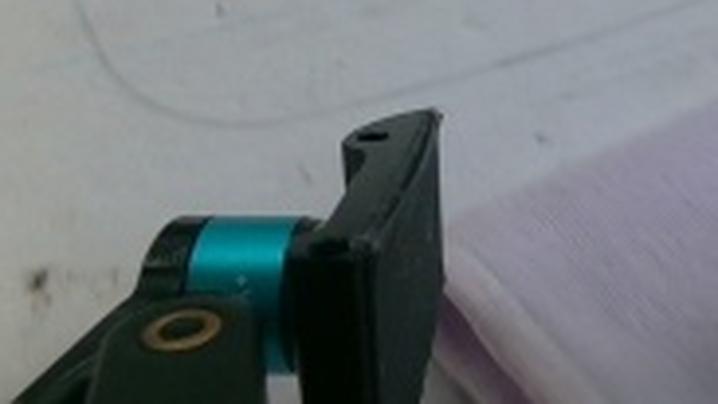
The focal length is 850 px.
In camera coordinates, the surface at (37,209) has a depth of 145 millimeters.
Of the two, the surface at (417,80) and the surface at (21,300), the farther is the surface at (417,80).
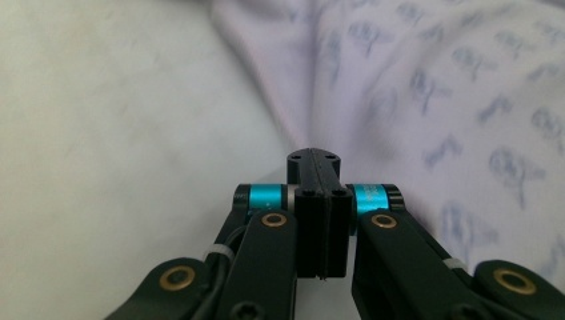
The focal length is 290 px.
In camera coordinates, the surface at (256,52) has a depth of 152 millimeters.
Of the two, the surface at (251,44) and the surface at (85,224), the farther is the surface at (251,44).
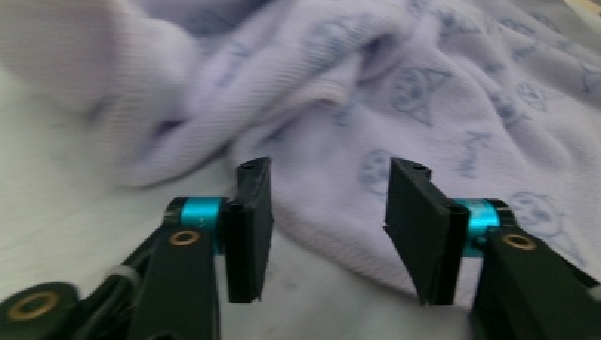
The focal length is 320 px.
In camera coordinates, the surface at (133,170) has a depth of 111 millimeters.
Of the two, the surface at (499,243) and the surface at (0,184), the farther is the surface at (0,184).
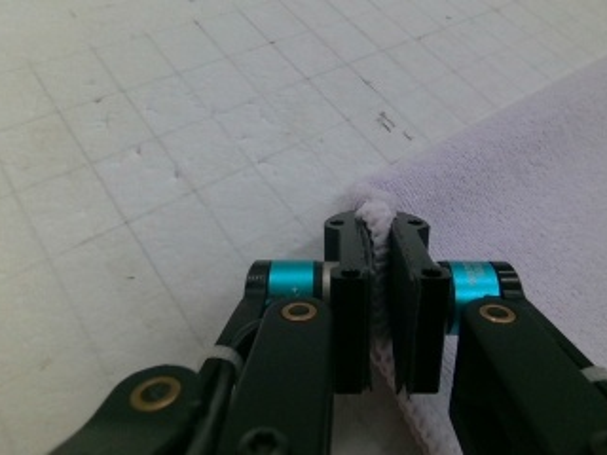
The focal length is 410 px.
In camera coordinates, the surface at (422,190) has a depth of 120 millimeters.
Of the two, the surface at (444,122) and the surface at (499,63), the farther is the surface at (499,63).
